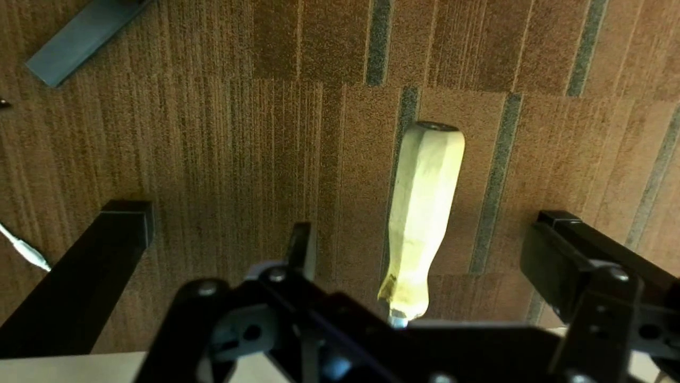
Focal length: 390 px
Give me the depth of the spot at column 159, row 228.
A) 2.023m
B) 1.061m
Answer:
B)
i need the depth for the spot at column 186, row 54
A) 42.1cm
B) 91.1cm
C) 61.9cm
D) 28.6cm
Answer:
B)
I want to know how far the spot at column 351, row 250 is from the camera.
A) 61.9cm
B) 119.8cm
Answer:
B)
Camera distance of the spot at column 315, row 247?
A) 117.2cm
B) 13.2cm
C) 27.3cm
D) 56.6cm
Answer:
A)
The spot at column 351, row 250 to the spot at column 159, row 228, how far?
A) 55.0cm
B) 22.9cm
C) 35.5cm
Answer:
A)
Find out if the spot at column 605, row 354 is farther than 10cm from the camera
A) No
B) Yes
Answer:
A)
